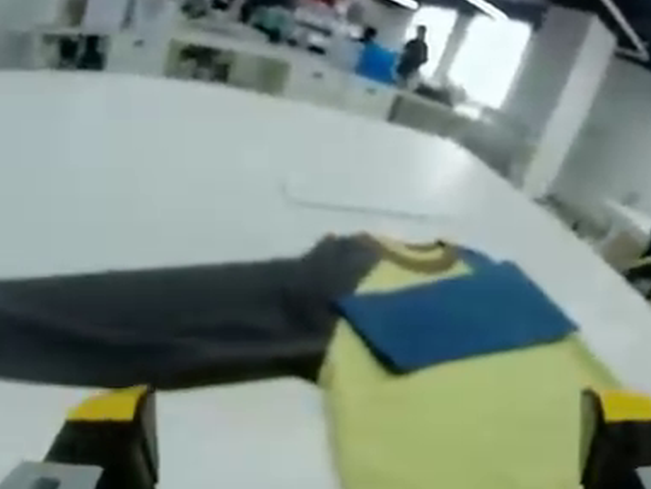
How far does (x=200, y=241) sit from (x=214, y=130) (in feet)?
1.098

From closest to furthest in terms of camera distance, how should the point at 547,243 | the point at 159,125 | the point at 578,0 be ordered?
the point at 159,125
the point at 547,243
the point at 578,0

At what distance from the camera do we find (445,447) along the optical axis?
214mm

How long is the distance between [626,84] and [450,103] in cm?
301.0

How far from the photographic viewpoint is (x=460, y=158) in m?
1.020

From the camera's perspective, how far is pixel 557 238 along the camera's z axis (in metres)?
0.692

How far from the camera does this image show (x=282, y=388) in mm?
228

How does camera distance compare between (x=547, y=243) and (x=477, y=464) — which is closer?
(x=477, y=464)

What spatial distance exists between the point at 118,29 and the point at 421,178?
2.029 metres

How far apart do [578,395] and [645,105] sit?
16.137 ft

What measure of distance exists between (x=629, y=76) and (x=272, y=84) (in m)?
4.475

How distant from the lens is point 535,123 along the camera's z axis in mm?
3622

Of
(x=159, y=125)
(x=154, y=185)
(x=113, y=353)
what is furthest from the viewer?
(x=159, y=125)

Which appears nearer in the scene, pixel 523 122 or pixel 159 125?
pixel 159 125

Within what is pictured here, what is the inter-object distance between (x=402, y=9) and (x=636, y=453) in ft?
21.932

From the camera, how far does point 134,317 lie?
23.3cm

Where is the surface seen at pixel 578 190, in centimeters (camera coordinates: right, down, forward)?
(326.6, -70.9, 386.7)

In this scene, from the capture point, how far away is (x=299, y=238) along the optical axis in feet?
1.281

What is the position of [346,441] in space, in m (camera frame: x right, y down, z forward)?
(0.010, 0.124, 0.204)

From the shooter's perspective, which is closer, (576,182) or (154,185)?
(154,185)

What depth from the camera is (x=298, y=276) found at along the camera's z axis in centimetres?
33.0

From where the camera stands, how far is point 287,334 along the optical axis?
270 millimetres

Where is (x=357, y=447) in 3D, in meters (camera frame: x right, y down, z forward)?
(0.017, 0.127, 0.202)
